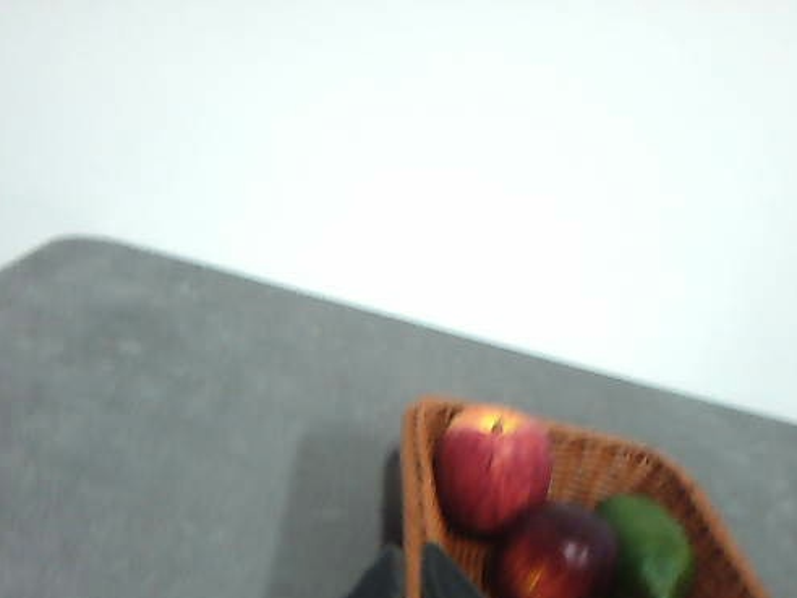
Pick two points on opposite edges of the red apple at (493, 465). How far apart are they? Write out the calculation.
True span ≈ 7.5 cm
Opposite edges: (493, 409), (493, 533)
Span in pixels = 533 - 409 = 124 px
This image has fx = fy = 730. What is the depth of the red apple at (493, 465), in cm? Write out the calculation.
Distance = focal length · true span / span in pixels = 730 · 7.5 / 124 = 44.2 cm
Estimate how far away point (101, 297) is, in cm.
61.8
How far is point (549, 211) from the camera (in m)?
0.720
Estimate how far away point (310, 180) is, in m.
0.705
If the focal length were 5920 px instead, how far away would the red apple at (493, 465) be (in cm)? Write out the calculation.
Distance = focal length · true span / span in pixels = 5920 · 7.5 / 124 = 358.1 cm
